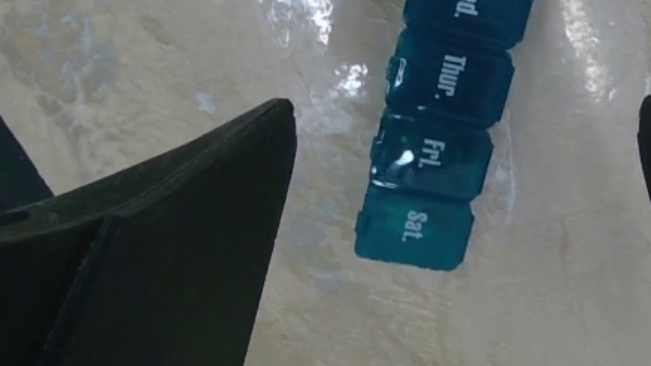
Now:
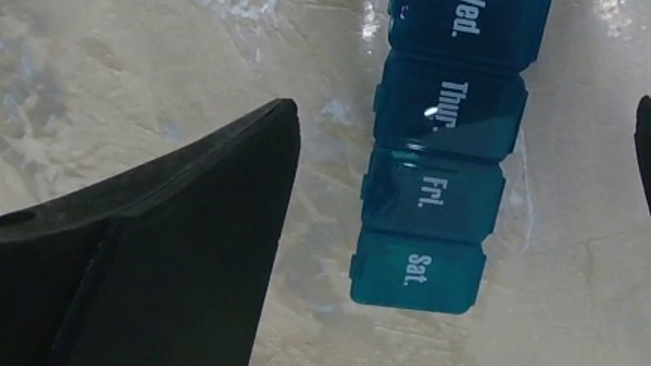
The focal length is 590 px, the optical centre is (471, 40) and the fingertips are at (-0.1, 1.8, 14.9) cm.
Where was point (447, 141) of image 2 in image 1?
[446, 108]
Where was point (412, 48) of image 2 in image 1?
[422, 25]
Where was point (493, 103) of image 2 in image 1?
[485, 76]
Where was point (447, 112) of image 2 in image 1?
[447, 82]
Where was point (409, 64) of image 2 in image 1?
[419, 39]
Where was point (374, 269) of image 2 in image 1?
[377, 225]
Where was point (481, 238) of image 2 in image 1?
[470, 197]
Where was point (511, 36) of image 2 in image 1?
[503, 18]
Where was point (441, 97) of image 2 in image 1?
[443, 68]
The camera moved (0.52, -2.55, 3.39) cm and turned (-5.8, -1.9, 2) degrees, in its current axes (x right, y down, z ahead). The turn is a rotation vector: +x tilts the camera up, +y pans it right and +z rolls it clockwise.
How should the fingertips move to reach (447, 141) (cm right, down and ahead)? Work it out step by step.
Match in image 1: (446, 108)
Lens distortion: small
With the camera's turn undone = (446, 108) rotated by (5.8, 1.9, -2) degrees = (467, 48)
Shift in y = 48 - 141 = -93 px
Pixels from centre = 48 - 40 = 8 px
Depth = (focal length * move down - pixels from centre * move ahead) / shift = (590 * (-2.55) - 8 * 3.39) / (-93) = (-1504.5 - 27.12) / (-93) = -1531.62 / (-93) = 16.5 cm
Right of the camera = (x - centre x) * depth / focal length = (447 - 471) * 16.5 / 590 = -0.7 cm
Down from the camera = (y - centre y) * depth / focal length = (141 - 40) * 16.5 / 590 = 2.8 cm
Offset = (right, down, depth) - fingertips = (-0.7, 2.8, 16.5) - (-0.1, 1.8, 14.9) = (-0.6, 1.0, 1.6) cm
Would the fingertips close on that exact spot? no
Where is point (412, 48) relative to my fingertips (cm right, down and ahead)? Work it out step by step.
Match in image 1: (422, 25)
Lens distortion: small
With the camera's turn undone = (422, 25) rotated by (5.8, 1.9, -2) degrees = (440, -34)
Shift in y = -34 - 48 = -82 px
Pixels from centre = -34 - 40 = -74 px
Depth = (focal length * move down - pixels from centre * move ahead) / shift = (590 * (-2.55) - (-74) * 3.39) / (-82) = (-1504.5 - (-250.86)) / (-82) = -1253.64 / (-82) = 15.3 cm
Right of the camera = (x - centre x) * depth / focal length = (412 - 471) * 15.3 / 590 = -1.5 cm
Down from the camera = (y - centre y) * depth / focal length = (48 - 40) * 15.3 / 590 = 0.2 cm
Offset = (right, down, depth) - fingertips = (-1.5, 0.2, 15.3) - (-0.1, 1.8, 14.9) = (-1.4, -1.6, 0.4) cm
Would the fingertips close on that exact spot? maybe
